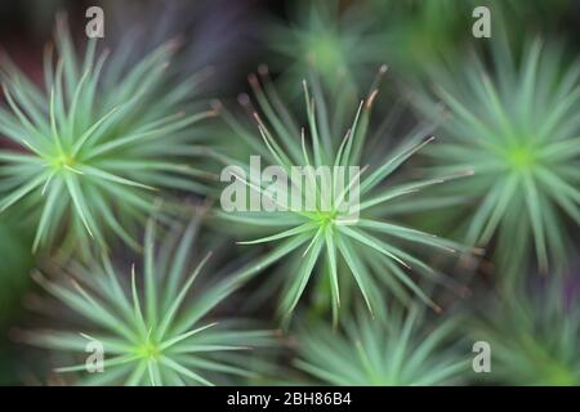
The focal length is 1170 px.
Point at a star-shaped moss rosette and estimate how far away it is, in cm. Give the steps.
Position in the image: (335, 215)
Edges: (242, 97), (436, 308)
Span in pixels = √((436 − 242)² + (308 − 97)²) = 287 px
Physical span ≈ 2.0 cm
Distance from the camera = focal length × physical span ÷ span in pixels = 1170 × 2.0 ÷ 287 = 8.2 cm
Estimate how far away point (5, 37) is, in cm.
9.1
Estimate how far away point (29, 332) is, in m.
0.090
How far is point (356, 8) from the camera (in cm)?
9.1
